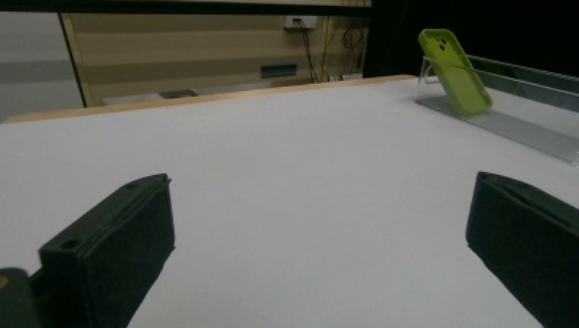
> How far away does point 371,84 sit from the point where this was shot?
61.4cm
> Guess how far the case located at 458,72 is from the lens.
45.0cm
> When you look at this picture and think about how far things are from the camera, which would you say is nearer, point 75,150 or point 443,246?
point 443,246
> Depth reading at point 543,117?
37.0cm
